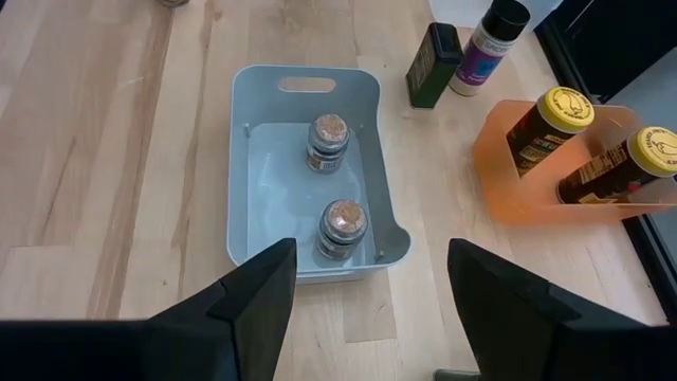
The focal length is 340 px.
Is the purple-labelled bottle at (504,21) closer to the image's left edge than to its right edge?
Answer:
No
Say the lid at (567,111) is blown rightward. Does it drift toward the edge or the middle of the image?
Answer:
The edge
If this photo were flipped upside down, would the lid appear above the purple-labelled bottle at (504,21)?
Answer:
Yes
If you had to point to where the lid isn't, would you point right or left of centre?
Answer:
Left
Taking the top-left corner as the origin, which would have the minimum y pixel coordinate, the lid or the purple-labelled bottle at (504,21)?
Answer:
The purple-labelled bottle
